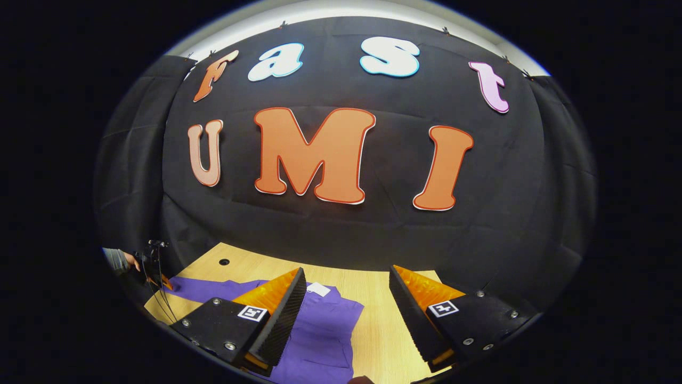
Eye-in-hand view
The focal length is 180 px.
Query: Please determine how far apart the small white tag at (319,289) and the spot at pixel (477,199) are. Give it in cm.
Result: 67.9
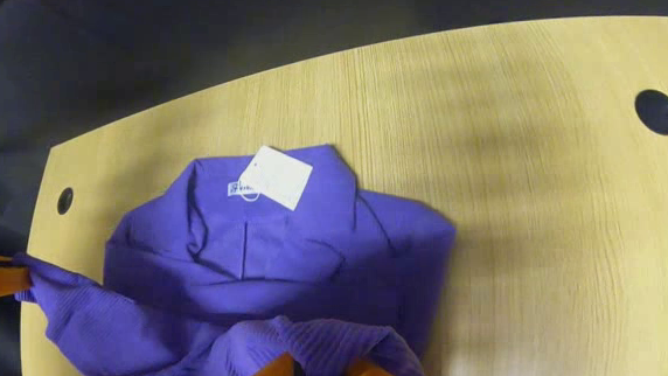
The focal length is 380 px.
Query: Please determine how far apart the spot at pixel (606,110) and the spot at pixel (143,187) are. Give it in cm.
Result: 54.4
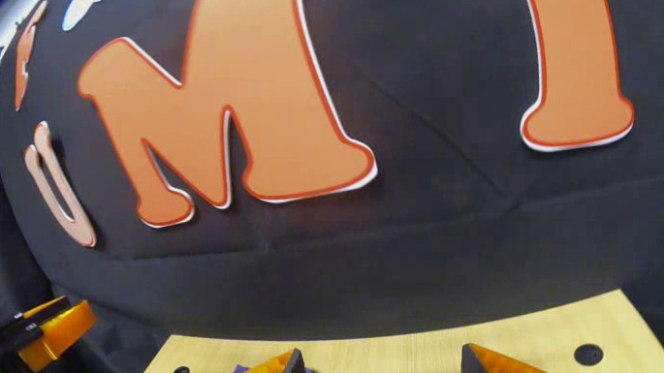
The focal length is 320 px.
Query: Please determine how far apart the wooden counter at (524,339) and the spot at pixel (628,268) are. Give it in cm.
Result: 24.9
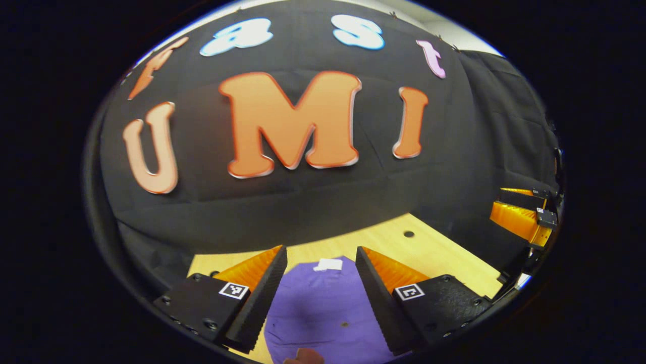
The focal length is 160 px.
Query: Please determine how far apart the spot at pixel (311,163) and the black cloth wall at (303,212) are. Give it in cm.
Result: 21.1
